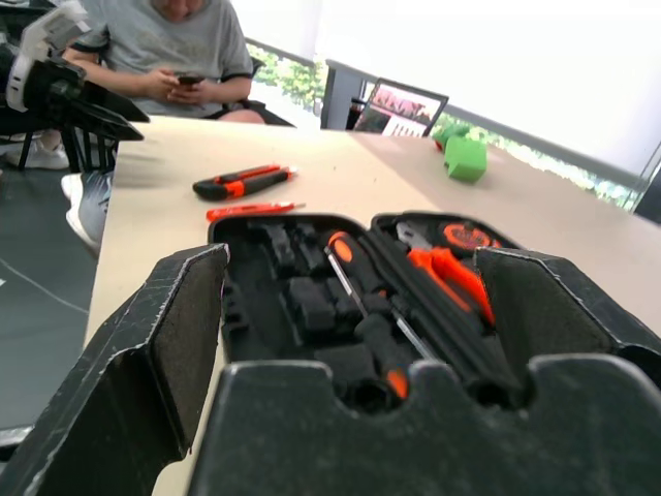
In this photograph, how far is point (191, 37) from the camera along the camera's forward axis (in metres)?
1.146

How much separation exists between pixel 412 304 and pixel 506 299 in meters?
0.208

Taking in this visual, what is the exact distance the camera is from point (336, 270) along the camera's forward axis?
1.061 ft

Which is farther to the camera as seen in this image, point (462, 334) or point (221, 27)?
point (221, 27)

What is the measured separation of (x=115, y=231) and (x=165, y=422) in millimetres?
323

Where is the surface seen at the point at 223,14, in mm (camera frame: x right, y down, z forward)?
(-297, -678, 1185)

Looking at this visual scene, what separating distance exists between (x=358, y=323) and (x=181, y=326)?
0.216 metres

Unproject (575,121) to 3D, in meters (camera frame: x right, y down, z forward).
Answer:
(0.502, -0.251, 0.808)

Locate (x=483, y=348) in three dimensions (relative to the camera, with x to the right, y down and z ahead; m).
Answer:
(0.103, 0.066, 0.262)

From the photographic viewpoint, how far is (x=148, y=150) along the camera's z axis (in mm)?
513

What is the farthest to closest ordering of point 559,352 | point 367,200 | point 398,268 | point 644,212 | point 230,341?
1. point 644,212
2. point 367,200
3. point 398,268
4. point 230,341
5. point 559,352

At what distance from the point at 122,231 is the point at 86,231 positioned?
1.970ft

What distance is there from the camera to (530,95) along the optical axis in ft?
2.884

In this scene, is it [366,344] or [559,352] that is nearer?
[559,352]

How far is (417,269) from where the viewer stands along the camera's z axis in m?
0.326

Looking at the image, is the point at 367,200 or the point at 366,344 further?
the point at 367,200

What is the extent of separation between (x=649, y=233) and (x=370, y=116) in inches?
29.24

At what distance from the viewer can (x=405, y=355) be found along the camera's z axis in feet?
0.827

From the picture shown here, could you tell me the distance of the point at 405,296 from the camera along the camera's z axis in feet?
0.982

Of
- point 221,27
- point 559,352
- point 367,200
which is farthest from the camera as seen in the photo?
point 221,27

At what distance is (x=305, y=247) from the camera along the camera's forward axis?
0.350 meters

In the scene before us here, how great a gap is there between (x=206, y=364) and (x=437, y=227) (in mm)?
367

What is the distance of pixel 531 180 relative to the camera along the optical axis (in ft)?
2.443
